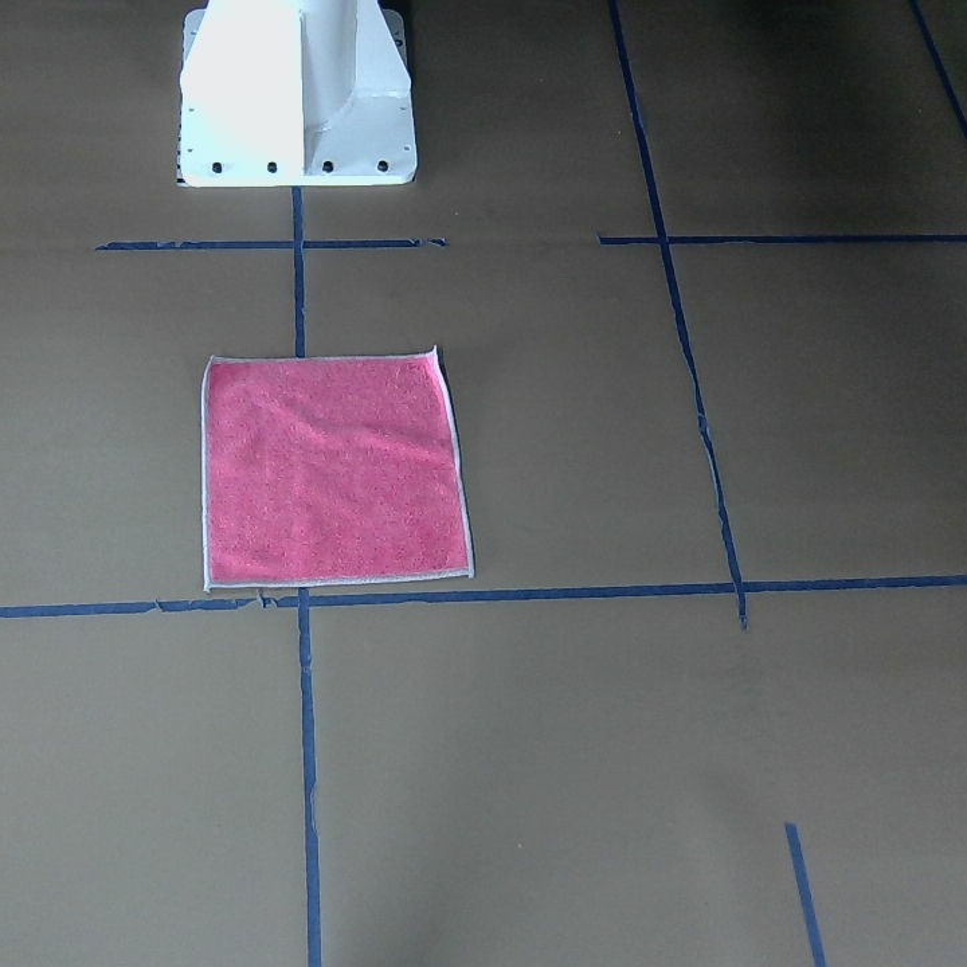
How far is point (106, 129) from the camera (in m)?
1.050
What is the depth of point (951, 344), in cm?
97.9
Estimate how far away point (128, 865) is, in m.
0.739
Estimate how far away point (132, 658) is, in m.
0.807
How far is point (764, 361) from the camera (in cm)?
96.4
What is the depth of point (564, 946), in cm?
72.8
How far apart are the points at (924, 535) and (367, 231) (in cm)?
63.5
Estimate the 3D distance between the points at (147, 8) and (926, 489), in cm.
102.8
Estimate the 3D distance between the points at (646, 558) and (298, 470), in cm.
33.6
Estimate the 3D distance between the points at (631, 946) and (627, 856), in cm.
6.6
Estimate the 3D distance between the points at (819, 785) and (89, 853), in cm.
60.9
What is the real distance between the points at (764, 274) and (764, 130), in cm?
20.8
